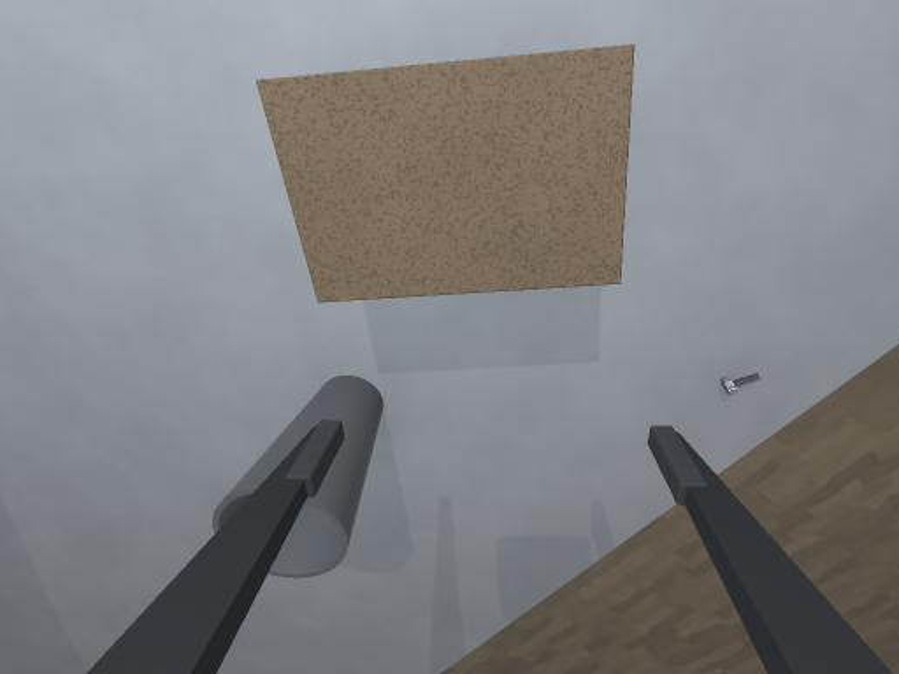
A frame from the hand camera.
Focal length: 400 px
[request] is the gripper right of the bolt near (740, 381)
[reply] No.
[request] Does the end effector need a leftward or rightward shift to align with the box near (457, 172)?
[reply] Left for the box near (457, 172).
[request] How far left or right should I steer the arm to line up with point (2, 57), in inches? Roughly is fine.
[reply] Probably 10 inches to the left.
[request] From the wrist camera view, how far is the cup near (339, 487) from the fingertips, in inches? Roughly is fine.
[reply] 5 inches in a straight line.
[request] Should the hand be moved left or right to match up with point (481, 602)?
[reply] Point (481, 602)? left.
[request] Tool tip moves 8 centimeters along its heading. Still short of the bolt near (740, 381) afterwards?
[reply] Yes.
